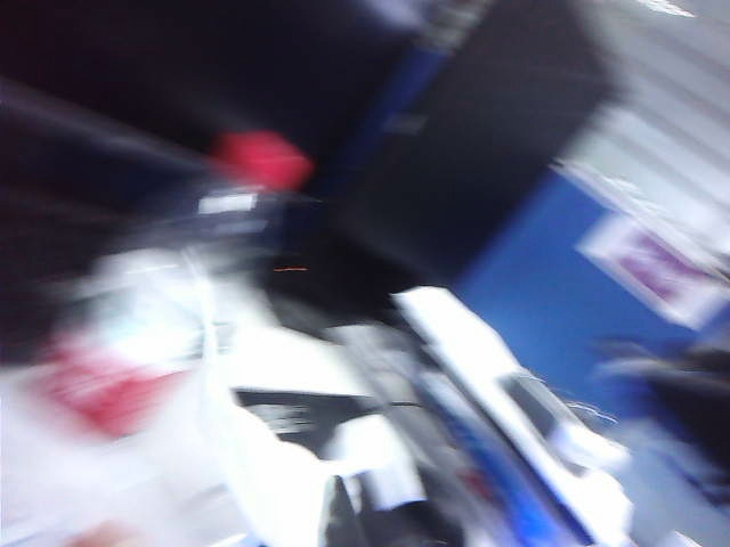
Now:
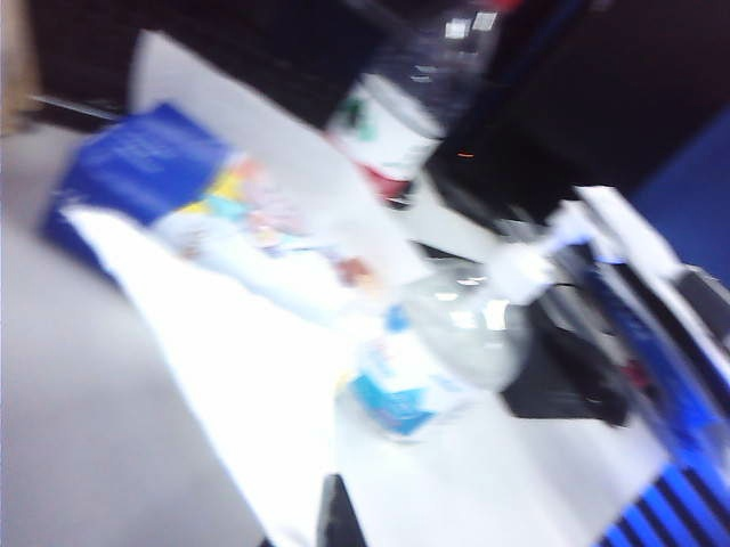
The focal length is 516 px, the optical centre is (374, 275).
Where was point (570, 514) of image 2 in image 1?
out of view
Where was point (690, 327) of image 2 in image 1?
[522, 434]
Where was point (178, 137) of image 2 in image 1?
out of view
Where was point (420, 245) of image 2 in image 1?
[240, 394]
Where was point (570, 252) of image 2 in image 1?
[409, 359]
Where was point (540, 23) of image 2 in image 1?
[354, 146]
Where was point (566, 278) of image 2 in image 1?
[406, 388]
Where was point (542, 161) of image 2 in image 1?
[374, 268]
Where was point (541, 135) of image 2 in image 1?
[369, 245]
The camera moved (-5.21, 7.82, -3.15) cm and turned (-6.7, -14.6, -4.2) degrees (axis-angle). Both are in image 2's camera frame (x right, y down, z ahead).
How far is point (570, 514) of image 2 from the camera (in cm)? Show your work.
In image 1: out of view, so can't triangulate
Depth by eye ≈ 38.0 cm
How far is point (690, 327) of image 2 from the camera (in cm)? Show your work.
In image 1: (522, 434)
Lens distortion: small
Corrected for the turn = (522, 434) rotated by (6.7, 14.6, 4.2) degrees = (660, 400)
Parallax in y = 400 - 327 = 73 px
Pixels from centre = 400 - 275 = 125 px
Depth = (focal length × move down - pixels from centre × move ahead) / parallax = (516 × 7.82 - 125 × (-3.15)) / 73 = (4035.12 - (-393.75)) / 73 = 4428.87 / 73 = 60.7 cm
